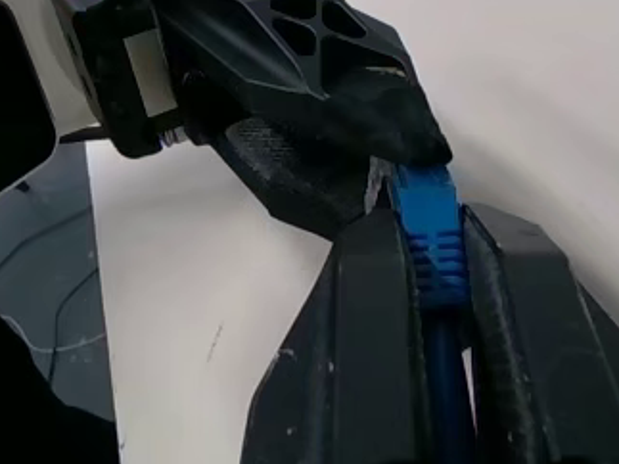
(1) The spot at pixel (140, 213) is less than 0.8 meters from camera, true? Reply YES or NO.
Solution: YES
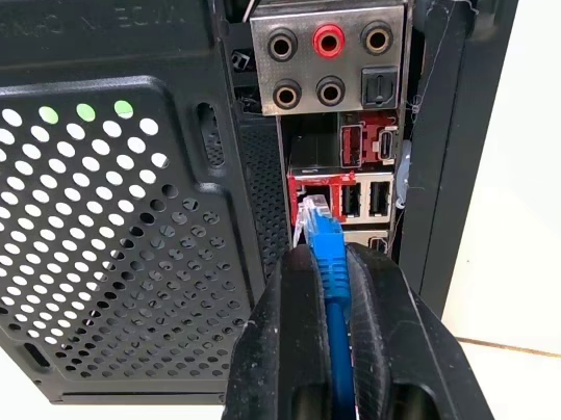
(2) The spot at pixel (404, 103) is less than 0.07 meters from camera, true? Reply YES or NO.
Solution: NO
